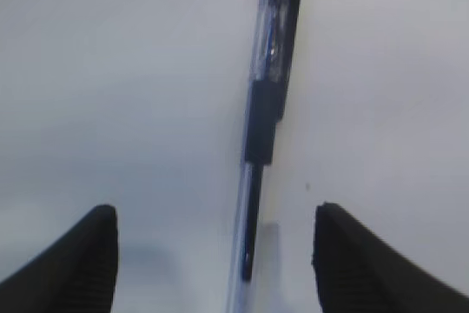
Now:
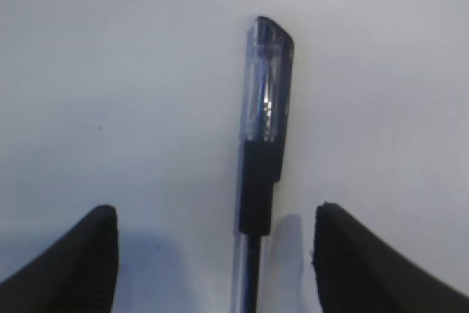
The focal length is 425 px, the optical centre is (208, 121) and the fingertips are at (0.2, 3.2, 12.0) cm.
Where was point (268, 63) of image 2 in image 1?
[277, 10]
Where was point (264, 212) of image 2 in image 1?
[268, 146]
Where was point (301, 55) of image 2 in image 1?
[307, 11]
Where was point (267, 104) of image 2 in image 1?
[274, 48]
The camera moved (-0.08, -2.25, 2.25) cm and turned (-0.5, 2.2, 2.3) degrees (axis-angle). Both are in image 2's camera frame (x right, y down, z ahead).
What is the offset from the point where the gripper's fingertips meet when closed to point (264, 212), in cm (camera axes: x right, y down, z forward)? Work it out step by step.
Same point in image 1: (268, 146)
Lens distortion: small
Without the rotation = (268, 146) rotated by (0.5, -2.2, -2.3) degrees = (252, 140)
Shift in y = 140 - 212 = -72 px
Pixels from centre = 140 - 121 = 19 px
Depth = (focal length * move down - pixels from centre * move ahead) / shift = (425 * (-2.25) - 19 * 2.25) / (-72) = (-956.25 - 42.75) / (-72) = -999 / (-72) = 13.9 cm
Right of the camera = (x - centre x) * depth / focal length = (264 - 208) * 13.9 / 425 = 1.8 cm
Down from the camera = (y - centre y) * depth / focal length = (212 - 121) * 13.9 / 425 = 3.0 cm
From the fingertips = (right, down, depth) - fingertips = (1.8, 3.0, 13.9) - (0.2, 3.2, 12.0) = (1.6, -0.2, 1.9) cm
Between the fingers? no
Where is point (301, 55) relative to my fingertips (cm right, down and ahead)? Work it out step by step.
Same point in image 1: (307, 11)
Lens distortion: small
Without the rotation = (307, 11) rotated by (0.5, -2.2, -2.3) degrees = (286, 4)
Shift in y = 4 - 55 = -51 px
Pixels from centre = 4 - 121 = -117 px
Depth = (focal length * move down - pixels from centre * move ahead) / shift = (425 * (-2.25) - (-117) * 2.25) / (-51) = (-956.25 - (-263.25)) / (-51) = -693 / (-51) = 13.6 cm
Right of the camera = (x - centre x) * depth / focal length = (301 - 208) * 13.6 / 425 = 3.0 cm
Down from the camera = (y - centre y) * depth / focal length = (55 - 121) * 13.6 / 425 = -2.1 cm
From the fingertips = (right, down, depth) - fingertips = (3.0, -2.1, 13.6) - (0.2, 3.2, 12.0) = (2.8, -5.3, 1.6) cm
Between the fingers? no
